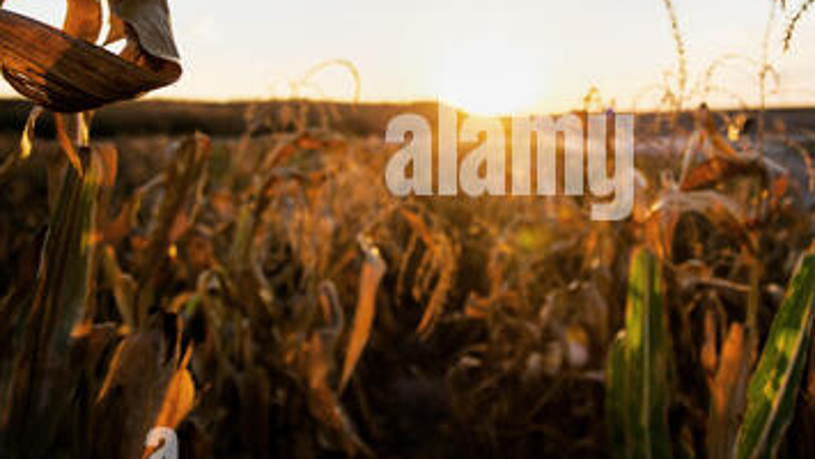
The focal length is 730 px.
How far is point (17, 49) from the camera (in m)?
0.597
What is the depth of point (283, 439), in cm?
159.6
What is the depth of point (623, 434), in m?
1.243
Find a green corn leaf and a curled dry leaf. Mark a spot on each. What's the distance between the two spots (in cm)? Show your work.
Green corn leaf: pixel (777, 386), depth ≈ 94.0 cm
Curled dry leaf: pixel (363, 310), depth ≈ 139.1 cm
Gap across the image ≈ 62.1 cm
Depth gap = 139.1 - 94.0 = 45.1 cm
Straight-line distance = √(gap across the image² + depth gap²) = √(62.1² + 45.1²) = 76.7 cm
